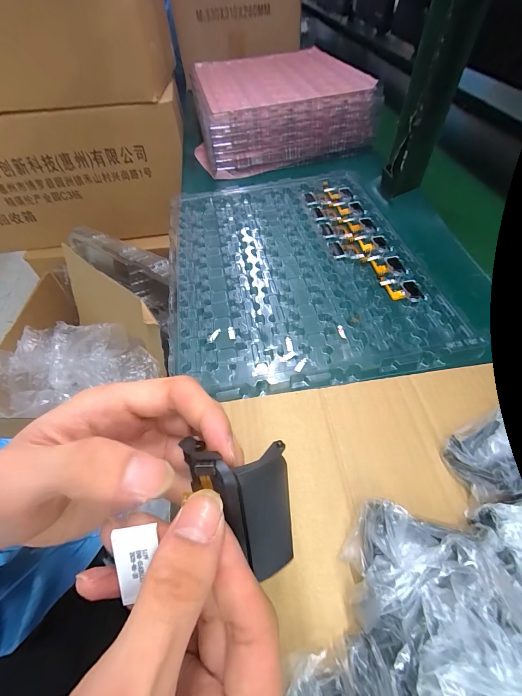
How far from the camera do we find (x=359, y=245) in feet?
1.353

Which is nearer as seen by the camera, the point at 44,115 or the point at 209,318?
the point at 209,318

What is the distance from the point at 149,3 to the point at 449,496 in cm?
89.0

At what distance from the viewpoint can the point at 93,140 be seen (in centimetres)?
61.2

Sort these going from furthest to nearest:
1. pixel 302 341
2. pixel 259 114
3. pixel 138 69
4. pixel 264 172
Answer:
pixel 138 69, pixel 264 172, pixel 259 114, pixel 302 341

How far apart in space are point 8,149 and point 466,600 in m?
0.909

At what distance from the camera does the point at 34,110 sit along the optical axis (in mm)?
571

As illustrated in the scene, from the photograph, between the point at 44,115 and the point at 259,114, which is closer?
the point at 259,114

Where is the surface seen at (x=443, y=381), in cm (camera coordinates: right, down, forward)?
(16.8, 3.1, 28.2)

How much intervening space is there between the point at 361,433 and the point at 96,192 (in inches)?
29.38

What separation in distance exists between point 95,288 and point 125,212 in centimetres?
24.4

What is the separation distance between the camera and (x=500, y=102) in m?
0.727

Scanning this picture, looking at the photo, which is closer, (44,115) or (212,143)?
(212,143)

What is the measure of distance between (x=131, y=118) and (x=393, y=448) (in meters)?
0.727

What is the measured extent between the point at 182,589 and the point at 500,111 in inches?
43.11

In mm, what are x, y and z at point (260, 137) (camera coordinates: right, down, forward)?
(-1, -364, 531)

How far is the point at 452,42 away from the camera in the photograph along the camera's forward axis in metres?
0.322

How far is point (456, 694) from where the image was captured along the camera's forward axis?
0.425 feet

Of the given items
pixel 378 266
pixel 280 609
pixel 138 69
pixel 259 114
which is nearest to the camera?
pixel 280 609

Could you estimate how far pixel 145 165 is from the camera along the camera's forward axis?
0.660 metres

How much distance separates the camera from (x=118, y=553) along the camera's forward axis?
11.3 cm

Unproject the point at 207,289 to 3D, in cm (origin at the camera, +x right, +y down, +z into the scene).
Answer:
(-6.6, -7.2, 37.8)

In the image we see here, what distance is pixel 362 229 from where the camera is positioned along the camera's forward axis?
1.412 ft
